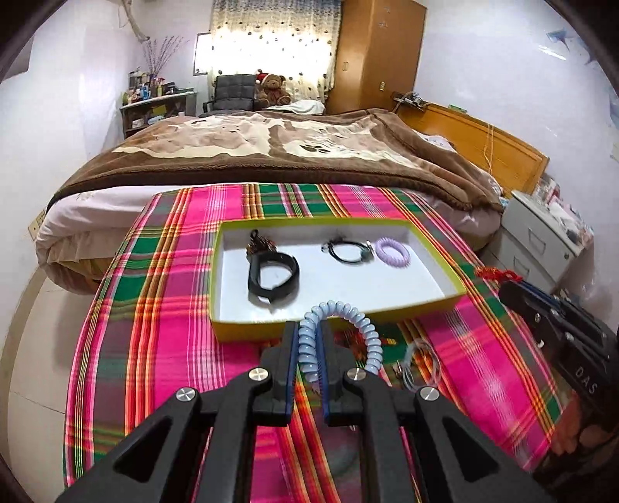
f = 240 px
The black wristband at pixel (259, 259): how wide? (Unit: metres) Approx. 0.05 m
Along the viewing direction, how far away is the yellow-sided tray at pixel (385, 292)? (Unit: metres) Approx. 0.26 m
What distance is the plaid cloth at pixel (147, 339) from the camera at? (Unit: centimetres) Approx. 18 cm
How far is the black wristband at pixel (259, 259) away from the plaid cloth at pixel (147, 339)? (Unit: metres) Approx. 0.15 m
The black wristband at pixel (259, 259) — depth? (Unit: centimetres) Approx. 26 cm
